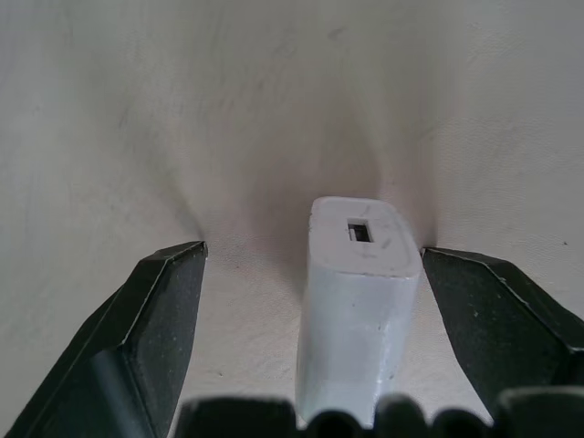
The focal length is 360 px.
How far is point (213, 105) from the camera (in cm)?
9.5
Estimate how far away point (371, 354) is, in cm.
7.9
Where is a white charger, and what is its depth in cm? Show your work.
Pixel: (363, 255)
Opposite edges: (302, 306), (411, 317)
Size in pixels = √((411 − 302)² + (317 − 306)²) = 110 px
Actual size ≈ 2.4 cm
Depth = focal length × actual size / size in pixels = 360 × 2.4 / 110 = 7.9 cm
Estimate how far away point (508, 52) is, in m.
0.087
